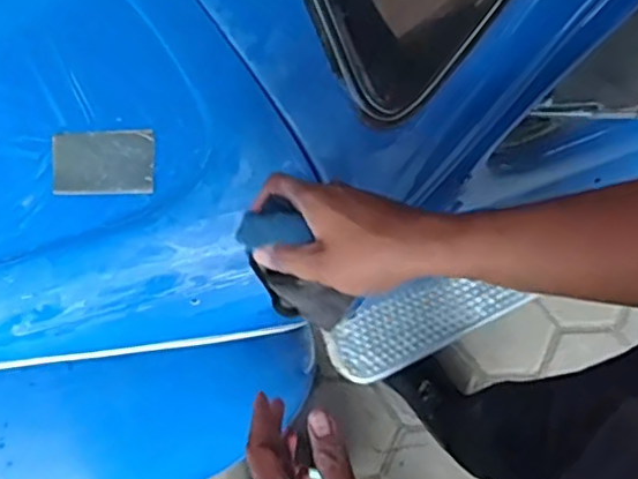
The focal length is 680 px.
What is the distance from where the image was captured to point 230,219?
0.740 metres

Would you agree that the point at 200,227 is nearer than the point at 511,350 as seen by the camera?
Yes

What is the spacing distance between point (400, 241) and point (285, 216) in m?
0.096

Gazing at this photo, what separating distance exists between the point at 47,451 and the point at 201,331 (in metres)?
0.253

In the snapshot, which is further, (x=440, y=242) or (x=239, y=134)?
(x=239, y=134)

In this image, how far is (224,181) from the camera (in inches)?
28.92

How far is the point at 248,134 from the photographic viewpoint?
28.94 inches

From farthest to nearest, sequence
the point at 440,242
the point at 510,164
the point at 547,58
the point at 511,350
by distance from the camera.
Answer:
the point at 511,350 > the point at 510,164 > the point at 547,58 > the point at 440,242

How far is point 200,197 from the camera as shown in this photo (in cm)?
73.7

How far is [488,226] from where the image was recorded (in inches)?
20.01

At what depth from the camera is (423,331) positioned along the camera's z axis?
4.556 ft

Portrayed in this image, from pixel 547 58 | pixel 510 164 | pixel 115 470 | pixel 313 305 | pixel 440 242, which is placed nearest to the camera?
pixel 440 242

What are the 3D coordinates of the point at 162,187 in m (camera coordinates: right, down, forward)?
(-0.176, -0.058, 0.736)

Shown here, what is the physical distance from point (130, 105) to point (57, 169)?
0.359ft

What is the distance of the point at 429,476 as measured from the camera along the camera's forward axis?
147.3cm

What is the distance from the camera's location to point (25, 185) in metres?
0.733

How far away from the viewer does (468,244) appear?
1.665 feet

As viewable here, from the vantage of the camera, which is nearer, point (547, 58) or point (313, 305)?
point (313, 305)

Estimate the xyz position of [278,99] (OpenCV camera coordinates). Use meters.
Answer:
(-0.046, -0.154, 0.735)

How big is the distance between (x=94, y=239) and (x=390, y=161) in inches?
13.36

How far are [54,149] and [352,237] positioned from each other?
38.3 cm

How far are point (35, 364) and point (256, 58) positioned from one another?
48.5 cm

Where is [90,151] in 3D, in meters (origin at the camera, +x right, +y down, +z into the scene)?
(-0.257, -0.099, 0.726)
